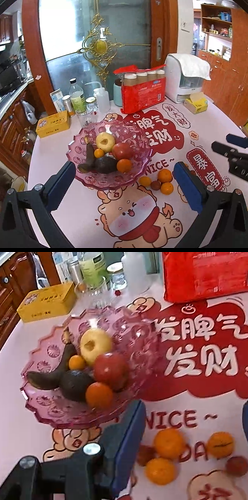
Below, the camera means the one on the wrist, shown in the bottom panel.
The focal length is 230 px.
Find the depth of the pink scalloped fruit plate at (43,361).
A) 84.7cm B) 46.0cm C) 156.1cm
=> B
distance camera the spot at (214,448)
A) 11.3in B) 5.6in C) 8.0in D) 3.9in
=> A
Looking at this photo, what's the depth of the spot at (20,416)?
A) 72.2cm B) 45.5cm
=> B
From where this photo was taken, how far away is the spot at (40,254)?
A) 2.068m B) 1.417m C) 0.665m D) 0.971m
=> C
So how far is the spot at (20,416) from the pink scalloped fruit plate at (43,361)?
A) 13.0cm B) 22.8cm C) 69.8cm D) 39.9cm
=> A
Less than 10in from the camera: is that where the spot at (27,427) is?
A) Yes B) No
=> B
